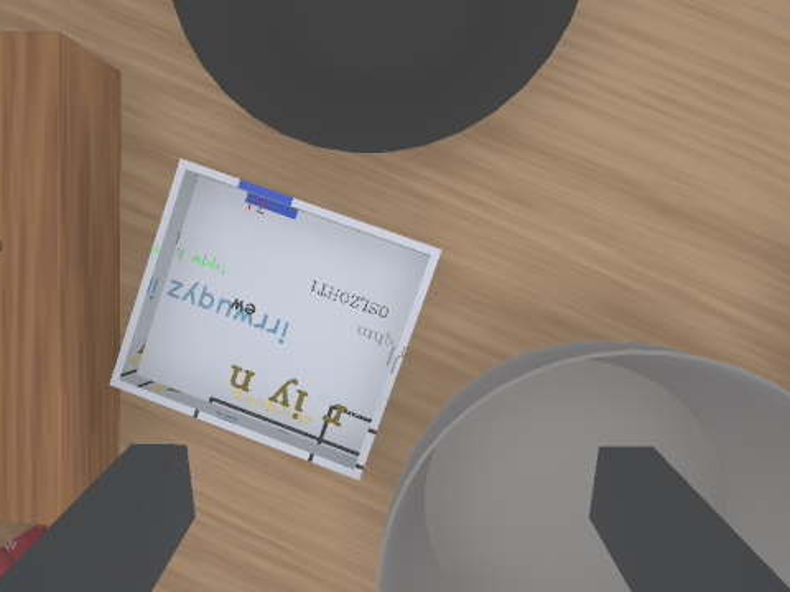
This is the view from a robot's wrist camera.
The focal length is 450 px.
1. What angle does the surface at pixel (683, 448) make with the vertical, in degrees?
roughly 90 deg
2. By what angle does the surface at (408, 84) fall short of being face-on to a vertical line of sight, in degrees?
roughly 27 deg
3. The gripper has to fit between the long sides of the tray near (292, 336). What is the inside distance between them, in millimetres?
roughly 92 mm
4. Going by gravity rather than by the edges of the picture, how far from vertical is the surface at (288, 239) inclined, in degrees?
roughly 90 deg
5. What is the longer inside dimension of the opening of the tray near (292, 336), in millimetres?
roughly 105 mm
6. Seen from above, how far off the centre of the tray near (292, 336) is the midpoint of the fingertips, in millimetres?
roughly 63 mm
